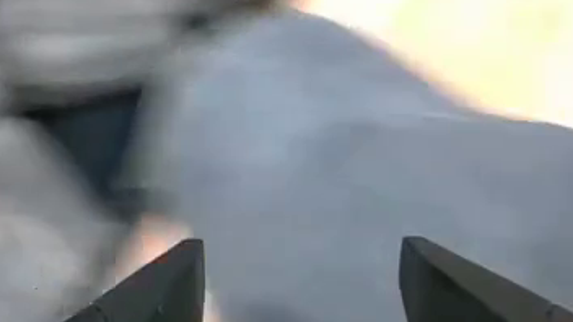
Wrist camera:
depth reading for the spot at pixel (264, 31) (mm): 252
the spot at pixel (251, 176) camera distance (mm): 226
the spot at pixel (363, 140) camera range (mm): 221
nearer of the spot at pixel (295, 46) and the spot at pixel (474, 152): spot at pixel (474, 152)
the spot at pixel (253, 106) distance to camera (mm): 238
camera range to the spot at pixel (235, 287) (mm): 216
